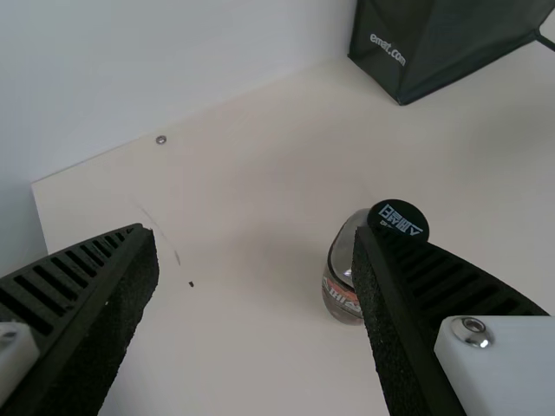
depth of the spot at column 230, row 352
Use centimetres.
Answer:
32.7cm
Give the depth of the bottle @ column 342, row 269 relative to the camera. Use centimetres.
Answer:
23.9cm
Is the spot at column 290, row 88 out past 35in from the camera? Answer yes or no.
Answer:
no
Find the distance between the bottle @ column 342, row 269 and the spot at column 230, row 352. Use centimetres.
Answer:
16.0cm
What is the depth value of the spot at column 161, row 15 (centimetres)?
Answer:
35.7cm
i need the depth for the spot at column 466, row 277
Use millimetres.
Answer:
86mm
